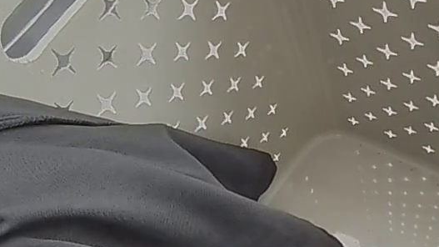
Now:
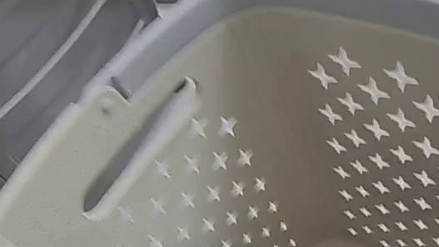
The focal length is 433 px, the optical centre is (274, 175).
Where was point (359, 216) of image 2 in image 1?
[361, 98]
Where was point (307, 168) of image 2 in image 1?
[298, 35]
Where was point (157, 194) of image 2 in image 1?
[105, 41]
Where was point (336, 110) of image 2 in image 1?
out of view
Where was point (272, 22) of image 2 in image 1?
out of view
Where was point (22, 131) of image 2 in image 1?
out of view
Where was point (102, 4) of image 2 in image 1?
out of view
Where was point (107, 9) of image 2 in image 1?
out of view
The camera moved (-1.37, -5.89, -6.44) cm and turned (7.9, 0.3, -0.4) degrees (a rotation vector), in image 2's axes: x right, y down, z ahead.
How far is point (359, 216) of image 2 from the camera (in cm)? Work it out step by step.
Match in image 1: (361, 98)
Lens distortion: small
Corrected for the turn = (361, 98) rotated by (-7.9, -0.3, 0.4) degrees = (358, 159)
Shift in y = 159 - 216 = -57 px
Pixels from centre = 159 - 175 = -16 px
Depth = (focal length * move down - pixels from centre * move ahead) / shift = (433 * (-5.89) - (-16) * (-6.44)) / (-57) = (-2550.37 - 103.04) / (-57) = -2653.41 / (-57) = 46.6 cm
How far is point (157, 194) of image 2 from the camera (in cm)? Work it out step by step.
Match in image 1: (105, 41)
Lens distortion: too large to triangulate
Estimated depth: about 30.5 cm
